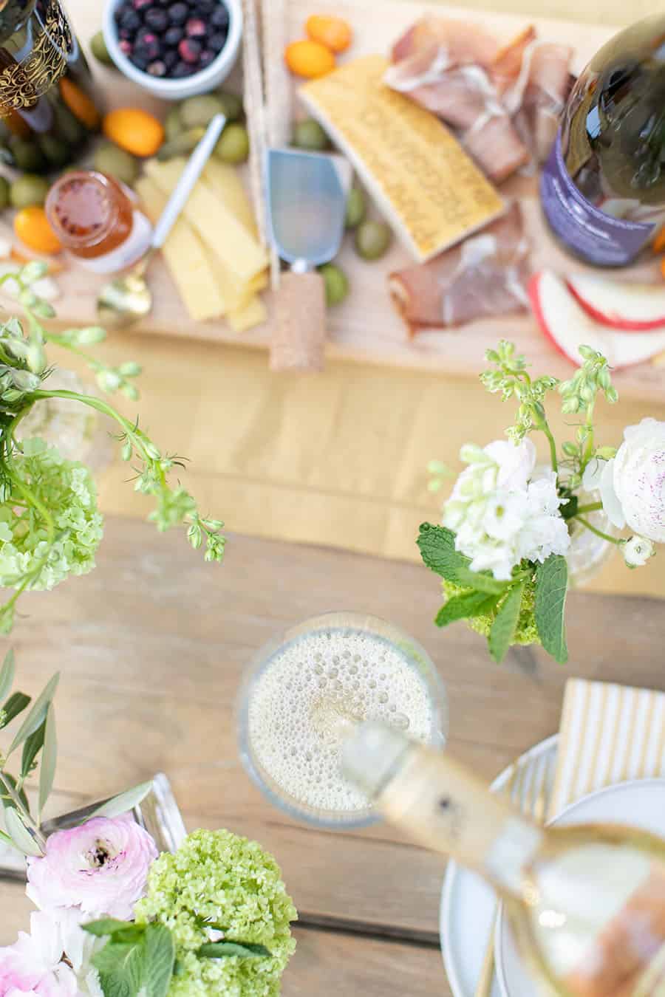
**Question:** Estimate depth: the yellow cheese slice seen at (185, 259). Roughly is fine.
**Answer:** About 29 inches.

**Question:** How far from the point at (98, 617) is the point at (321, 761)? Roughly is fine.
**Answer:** About 6 inches.

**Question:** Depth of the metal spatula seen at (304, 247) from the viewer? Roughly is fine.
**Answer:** About 29 inches.

